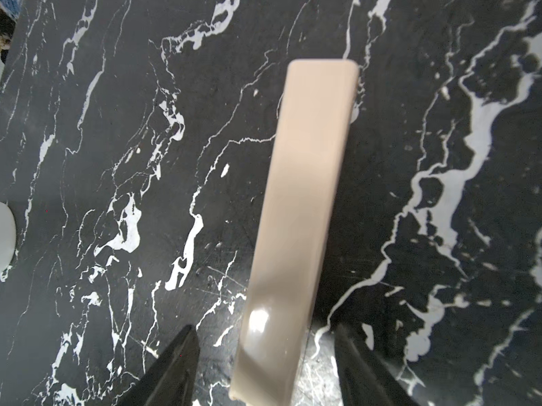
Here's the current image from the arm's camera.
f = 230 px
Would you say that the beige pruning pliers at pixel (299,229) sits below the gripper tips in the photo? no
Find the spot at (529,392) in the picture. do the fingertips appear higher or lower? higher
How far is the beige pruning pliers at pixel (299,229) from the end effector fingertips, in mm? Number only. 44
